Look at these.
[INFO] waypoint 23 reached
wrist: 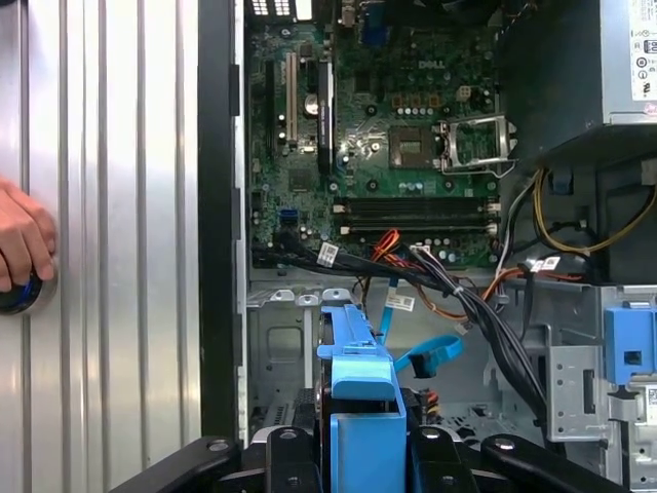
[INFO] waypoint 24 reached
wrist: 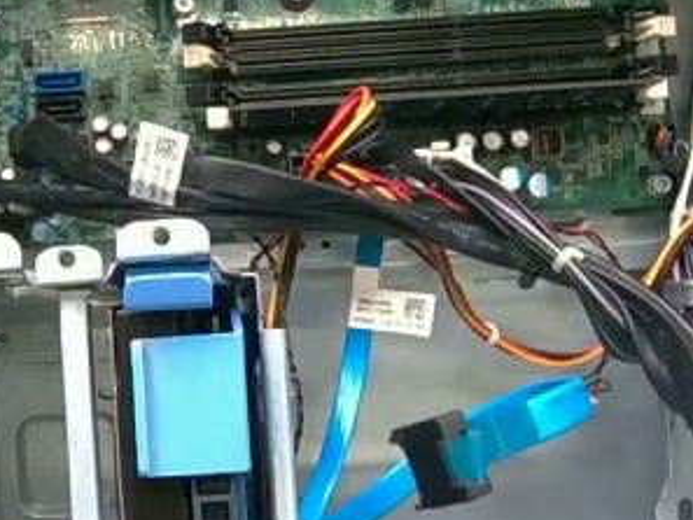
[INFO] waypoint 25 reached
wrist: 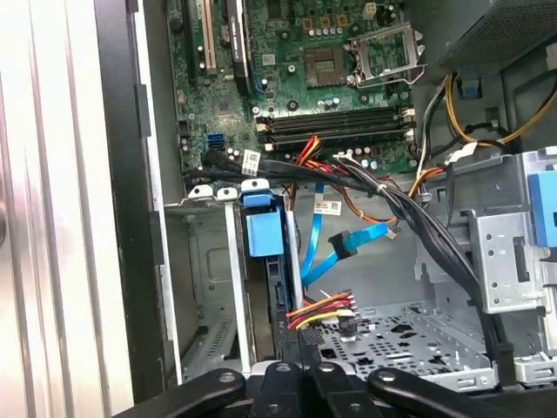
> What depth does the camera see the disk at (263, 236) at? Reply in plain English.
I'd estimate 21.7 cm.
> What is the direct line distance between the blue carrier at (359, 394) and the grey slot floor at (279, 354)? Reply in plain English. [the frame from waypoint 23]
31.0 cm
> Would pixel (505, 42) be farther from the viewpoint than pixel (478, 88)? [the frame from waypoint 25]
Nope
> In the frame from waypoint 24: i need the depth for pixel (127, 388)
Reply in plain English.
About 17.3 cm.
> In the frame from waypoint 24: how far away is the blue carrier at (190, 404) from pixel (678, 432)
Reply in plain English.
It comes to 17.3 cm.
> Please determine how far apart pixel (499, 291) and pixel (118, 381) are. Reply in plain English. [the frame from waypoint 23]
approx 38.9 cm
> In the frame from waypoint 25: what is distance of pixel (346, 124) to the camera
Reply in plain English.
I'd estimate 35.4 cm.
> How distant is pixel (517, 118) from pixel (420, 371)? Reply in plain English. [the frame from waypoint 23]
They're about 27.1 cm apart.
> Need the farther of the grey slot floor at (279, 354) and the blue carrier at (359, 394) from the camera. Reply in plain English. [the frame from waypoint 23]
Looks like the grey slot floor.
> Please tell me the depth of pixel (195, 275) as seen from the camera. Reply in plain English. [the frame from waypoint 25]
Roughly 36.7 cm.
